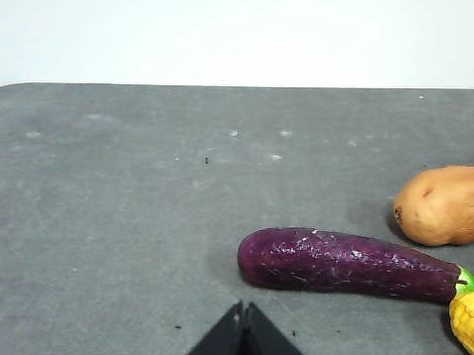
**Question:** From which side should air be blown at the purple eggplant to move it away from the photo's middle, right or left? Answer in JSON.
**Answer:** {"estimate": "left"}

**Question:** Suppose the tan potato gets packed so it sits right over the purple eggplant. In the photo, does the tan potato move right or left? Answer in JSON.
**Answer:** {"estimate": "left"}

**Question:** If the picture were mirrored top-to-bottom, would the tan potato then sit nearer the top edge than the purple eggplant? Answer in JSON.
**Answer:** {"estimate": "no"}

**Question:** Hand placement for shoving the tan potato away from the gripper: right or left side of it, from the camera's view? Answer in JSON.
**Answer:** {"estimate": "left"}

